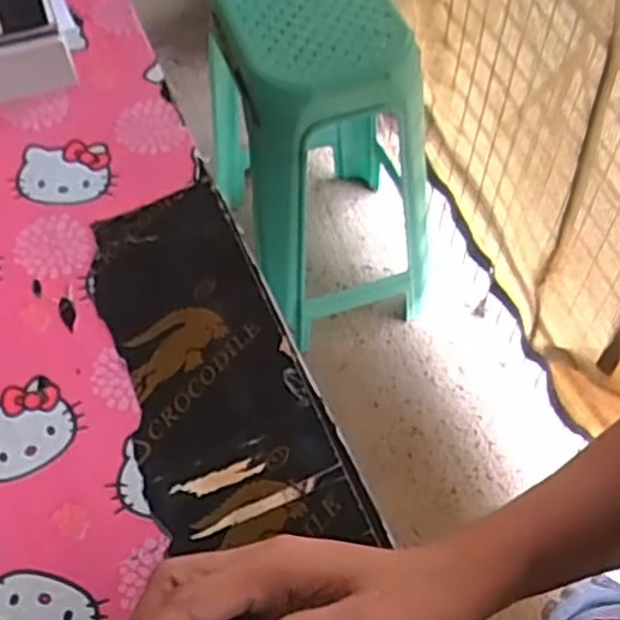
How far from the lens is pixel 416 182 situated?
167.5cm

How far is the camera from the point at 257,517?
1.840 ft

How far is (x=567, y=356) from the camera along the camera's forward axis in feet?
4.63

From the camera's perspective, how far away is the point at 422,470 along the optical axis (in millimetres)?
1545

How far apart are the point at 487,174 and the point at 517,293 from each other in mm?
247

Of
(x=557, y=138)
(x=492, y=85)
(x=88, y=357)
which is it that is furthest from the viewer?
(x=492, y=85)

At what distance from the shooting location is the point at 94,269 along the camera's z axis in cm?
69.7

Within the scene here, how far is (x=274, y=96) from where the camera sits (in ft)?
4.26

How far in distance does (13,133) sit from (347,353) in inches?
40.34

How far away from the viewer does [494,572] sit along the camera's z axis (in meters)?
0.30

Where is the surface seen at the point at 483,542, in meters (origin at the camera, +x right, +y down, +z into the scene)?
(0.075, 0.100, 0.318)

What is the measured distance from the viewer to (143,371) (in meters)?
0.64

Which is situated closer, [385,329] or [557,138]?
[557,138]

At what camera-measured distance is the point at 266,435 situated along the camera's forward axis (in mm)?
599

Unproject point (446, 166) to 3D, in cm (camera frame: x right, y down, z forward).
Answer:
(31.0, -31.0, 179.2)

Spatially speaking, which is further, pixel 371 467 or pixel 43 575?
pixel 371 467

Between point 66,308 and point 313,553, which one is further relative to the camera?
point 66,308

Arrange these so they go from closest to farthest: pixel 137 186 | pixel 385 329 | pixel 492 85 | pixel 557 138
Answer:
pixel 137 186 → pixel 557 138 → pixel 492 85 → pixel 385 329

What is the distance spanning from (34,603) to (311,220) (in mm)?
1474

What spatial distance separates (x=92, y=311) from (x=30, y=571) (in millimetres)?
219

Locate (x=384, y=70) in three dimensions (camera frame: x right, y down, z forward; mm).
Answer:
(122, -365, 1295)

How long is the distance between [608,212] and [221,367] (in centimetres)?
82.3

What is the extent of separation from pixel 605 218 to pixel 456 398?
1.836ft
